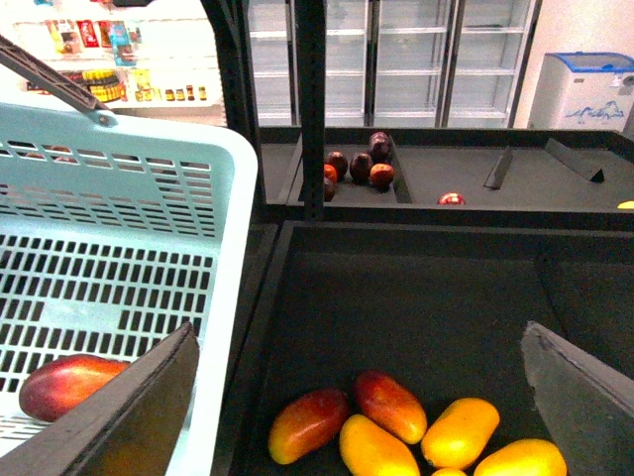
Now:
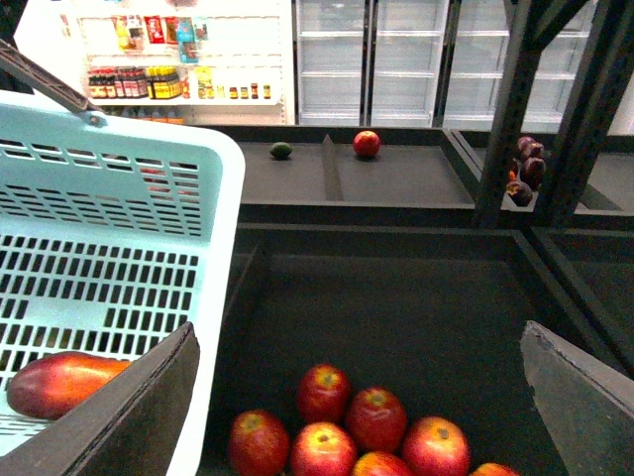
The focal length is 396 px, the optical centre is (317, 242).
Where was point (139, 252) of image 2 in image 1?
[152, 253]
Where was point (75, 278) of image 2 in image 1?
[90, 279]
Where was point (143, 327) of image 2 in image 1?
[157, 330]
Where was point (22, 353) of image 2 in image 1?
[38, 355]
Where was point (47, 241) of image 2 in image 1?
[62, 242]
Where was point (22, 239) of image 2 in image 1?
[38, 240]
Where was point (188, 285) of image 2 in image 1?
[202, 287]
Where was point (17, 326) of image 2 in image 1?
[33, 328]
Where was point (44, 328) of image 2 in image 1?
[59, 330]
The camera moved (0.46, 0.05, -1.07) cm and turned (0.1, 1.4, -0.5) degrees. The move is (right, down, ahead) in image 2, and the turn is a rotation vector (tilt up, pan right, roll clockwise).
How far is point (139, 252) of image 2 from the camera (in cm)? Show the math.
Match in image 1: (152, 253)
Lens distortion: small
With the camera's turn undone = (152, 253) rotated by (-0.1, -1.4, 0.5) degrees = (140, 252)
Parallax in x = 140 - 139 = 1 px, too small to triangulate
Depth: about 47.1 cm
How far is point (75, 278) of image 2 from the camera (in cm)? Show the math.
Match in image 1: (90, 279)
Lens distortion: small
With the camera's turn undone = (90, 279) rotated by (-0.1, -1.4, 0.5) degrees = (77, 278)
Parallax in x = 77 - 75 = 2 px, too small to triangulate
Depth: about 46.1 cm
